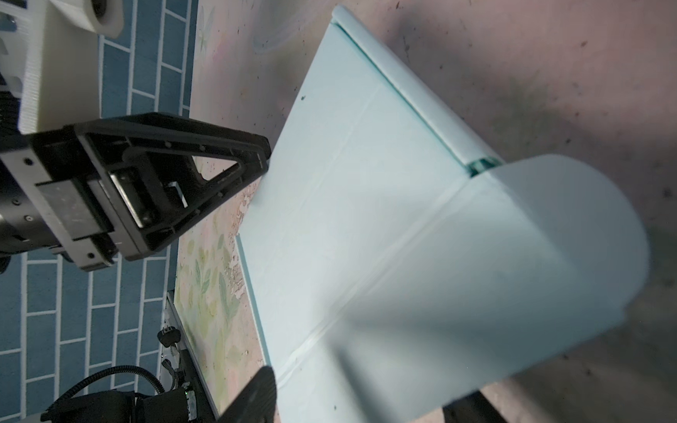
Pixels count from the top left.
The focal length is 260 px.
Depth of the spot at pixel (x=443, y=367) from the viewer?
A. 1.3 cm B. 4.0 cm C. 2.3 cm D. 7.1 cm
D
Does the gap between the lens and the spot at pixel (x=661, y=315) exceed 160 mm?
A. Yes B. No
B
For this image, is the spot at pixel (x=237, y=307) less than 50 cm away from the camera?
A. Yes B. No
A
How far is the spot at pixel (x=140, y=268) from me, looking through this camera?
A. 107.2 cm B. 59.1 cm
B
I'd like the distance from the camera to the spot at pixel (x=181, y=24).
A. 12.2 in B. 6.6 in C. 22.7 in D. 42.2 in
C
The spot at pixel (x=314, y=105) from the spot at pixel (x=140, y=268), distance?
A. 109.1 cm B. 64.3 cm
B
